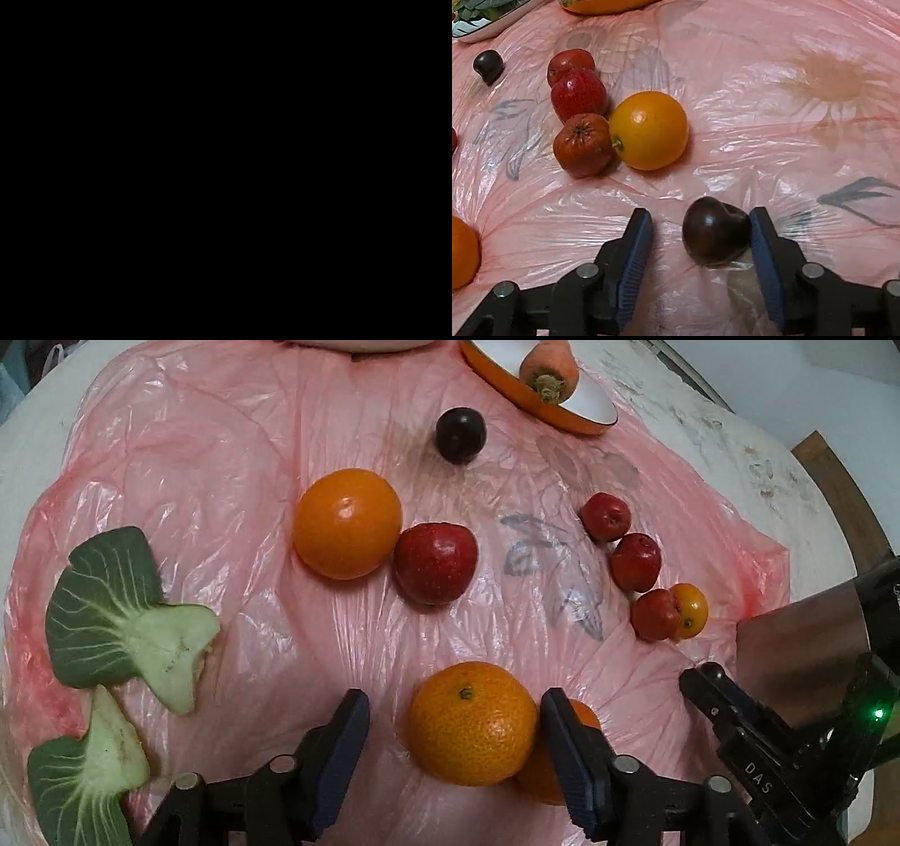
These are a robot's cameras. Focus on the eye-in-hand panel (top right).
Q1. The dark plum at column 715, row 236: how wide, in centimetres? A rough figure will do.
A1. 3

